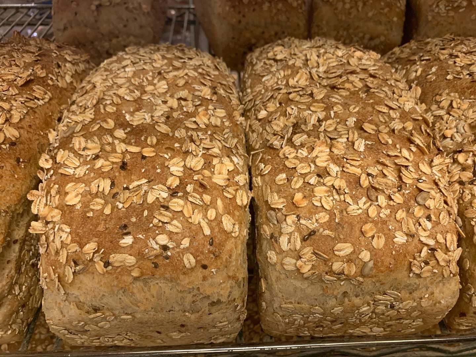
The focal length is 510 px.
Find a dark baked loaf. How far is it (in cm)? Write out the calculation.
Position in the image: (147, 204)
Endpoints: (131, 344), (164, 45)
Size in pixels = √((164 − 131)² + (344 − 45)²) = 301 px
True size ≈ 18.0 cm
Depth = focal length × true size / size in pixels = 510 × 18.0 / 301 = 30.5 cm
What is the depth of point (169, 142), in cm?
31.7
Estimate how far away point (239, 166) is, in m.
0.320
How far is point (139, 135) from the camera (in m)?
0.321
